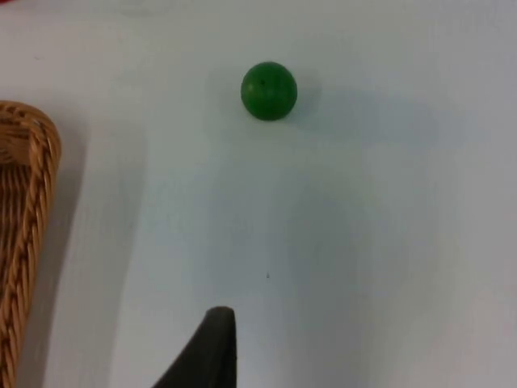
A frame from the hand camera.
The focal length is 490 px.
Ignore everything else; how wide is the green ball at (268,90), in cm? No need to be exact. 4
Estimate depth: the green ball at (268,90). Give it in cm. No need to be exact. 37
